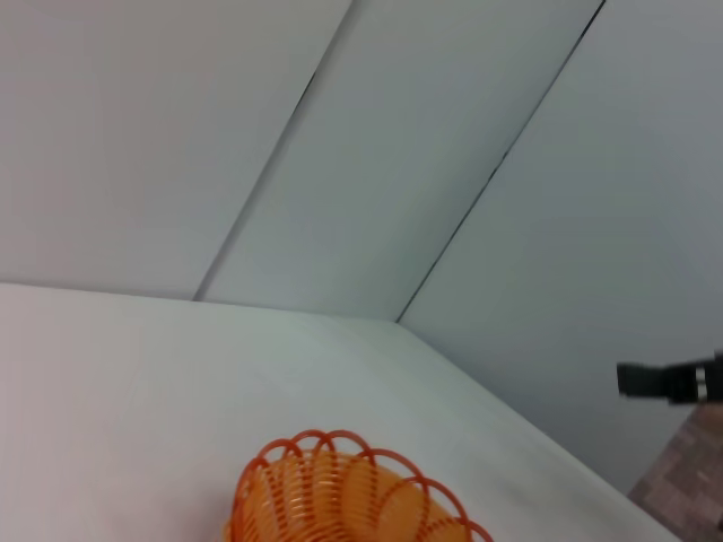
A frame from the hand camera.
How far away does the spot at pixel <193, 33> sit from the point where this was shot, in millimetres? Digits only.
441
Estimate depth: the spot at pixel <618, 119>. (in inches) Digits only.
32.0
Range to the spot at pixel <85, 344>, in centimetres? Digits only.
43.6
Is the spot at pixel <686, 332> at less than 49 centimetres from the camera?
no
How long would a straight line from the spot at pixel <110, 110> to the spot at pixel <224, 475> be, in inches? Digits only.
9.2
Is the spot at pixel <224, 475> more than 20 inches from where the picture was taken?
no
